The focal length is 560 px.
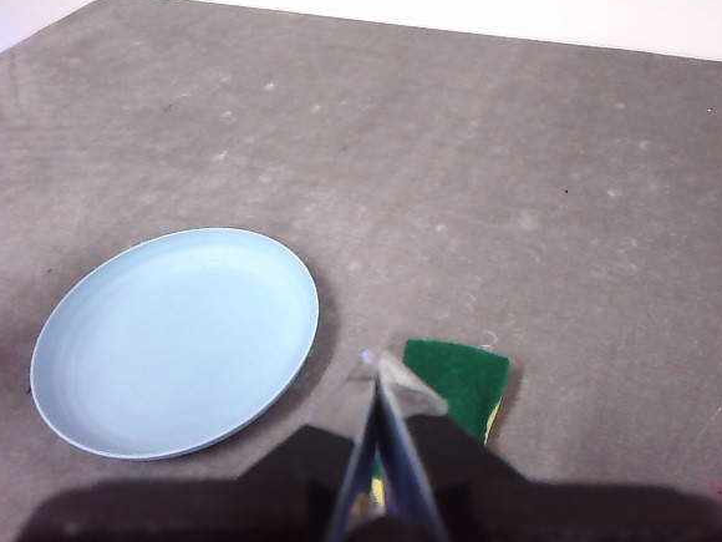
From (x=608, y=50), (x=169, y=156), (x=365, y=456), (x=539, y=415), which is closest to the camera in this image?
(x=365, y=456)

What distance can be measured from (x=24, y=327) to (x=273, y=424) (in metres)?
0.230

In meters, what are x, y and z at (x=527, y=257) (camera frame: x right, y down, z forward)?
(0.136, -0.011, 0.455)

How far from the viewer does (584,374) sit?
377mm

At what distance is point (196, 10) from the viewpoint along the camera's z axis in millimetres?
875

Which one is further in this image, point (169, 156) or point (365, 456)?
point (169, 156)

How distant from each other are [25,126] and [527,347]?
2.046 ft

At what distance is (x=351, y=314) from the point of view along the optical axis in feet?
1.416

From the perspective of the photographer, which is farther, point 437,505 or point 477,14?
point 477,14

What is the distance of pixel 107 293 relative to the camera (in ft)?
1.489

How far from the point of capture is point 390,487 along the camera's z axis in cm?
10.8

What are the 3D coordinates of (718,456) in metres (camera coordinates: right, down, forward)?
(0.213, 0.110, 0.330)

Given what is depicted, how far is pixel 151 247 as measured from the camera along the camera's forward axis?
47.2 centimetres

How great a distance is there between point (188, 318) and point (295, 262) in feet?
0.304

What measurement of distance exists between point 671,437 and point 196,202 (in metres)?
0.437

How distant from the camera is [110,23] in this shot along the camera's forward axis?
871 millimetres

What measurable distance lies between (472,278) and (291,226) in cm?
17.1

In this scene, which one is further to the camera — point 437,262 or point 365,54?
point 365,54

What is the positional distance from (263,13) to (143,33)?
0.578 ft

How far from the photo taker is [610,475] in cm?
33.0

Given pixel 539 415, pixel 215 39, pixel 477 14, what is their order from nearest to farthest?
pixel 539 415 < pixel 477 14 < pixel 215 39

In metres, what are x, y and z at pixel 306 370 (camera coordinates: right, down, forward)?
(-0.038, 0.071, 0.401)

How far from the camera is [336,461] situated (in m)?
0.085
